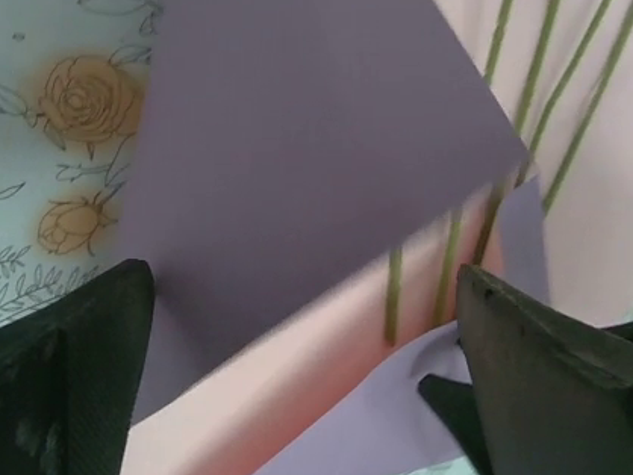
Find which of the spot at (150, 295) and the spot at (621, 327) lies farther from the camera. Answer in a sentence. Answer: Seen from the camera, of the spot at (150, 295) and the spot at (621, 327) the further one is the spot at (621, 327).
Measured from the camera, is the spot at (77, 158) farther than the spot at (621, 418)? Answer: yep
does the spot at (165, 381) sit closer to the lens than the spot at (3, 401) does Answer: nope
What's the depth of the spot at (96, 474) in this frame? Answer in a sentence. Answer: Looking through the camera, the spot at (96, 474) is about 4.4 inches away.
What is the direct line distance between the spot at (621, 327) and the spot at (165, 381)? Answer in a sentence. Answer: Between the spot at (621, 327) and the spot at (165, 381), the distance is 10.4 inches.
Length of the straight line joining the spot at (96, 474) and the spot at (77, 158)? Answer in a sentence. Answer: The spot at (96, 474) and the spot at (77, 158) sit about 3.9 inches from each other.
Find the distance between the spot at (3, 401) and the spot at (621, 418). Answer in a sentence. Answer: Going straight from the spot at (3, 401) to the spot at (621, 418) covers 3.0 inches.
